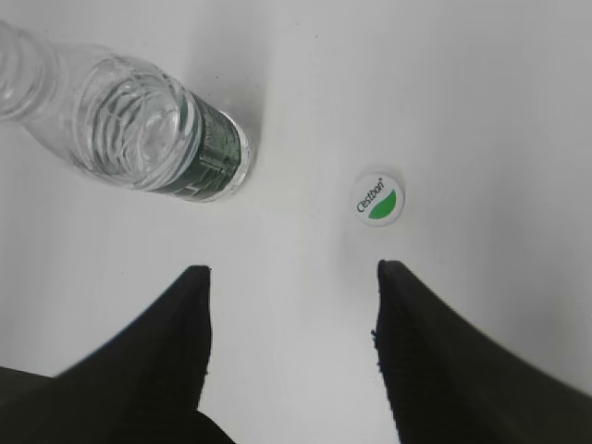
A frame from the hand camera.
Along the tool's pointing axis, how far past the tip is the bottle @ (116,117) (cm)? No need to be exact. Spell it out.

Eight centimetres

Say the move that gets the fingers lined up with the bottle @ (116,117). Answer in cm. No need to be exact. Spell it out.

Left: seven centimetres, up: three centimetres

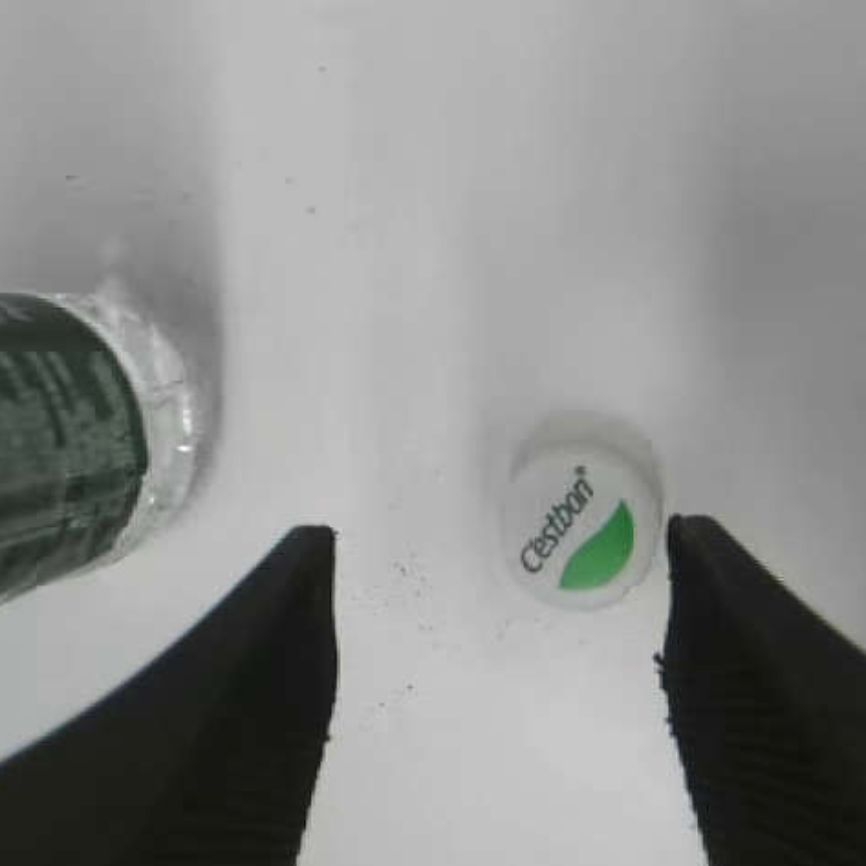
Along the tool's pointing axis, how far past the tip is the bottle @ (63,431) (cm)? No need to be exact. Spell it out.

Four centimetres

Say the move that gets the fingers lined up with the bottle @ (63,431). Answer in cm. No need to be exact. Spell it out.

Left: seven centimetres, up: one centimetre

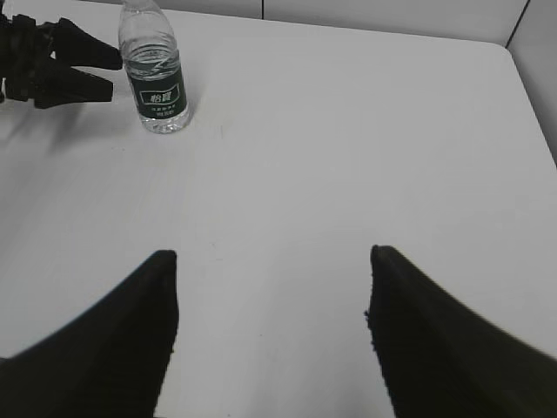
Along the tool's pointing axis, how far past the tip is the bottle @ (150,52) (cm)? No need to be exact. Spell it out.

Thirty-four centimetres

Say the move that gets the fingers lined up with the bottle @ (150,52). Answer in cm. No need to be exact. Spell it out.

Left: twelve centimetres, up: two centimetres

